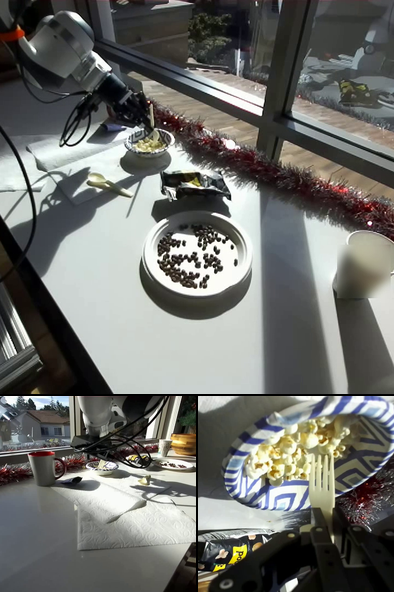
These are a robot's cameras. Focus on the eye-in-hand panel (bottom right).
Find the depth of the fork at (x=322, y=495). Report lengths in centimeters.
Approx. 17.1 centimeters.
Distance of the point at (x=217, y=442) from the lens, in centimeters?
Approx. 16.2 centimeters.
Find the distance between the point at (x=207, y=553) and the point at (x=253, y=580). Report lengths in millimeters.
Approx. 209 millimeters.
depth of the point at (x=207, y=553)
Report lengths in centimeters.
Approx. 26.4 centimeters.
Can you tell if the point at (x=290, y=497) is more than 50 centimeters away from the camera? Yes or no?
No.
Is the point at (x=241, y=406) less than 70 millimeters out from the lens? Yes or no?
No.
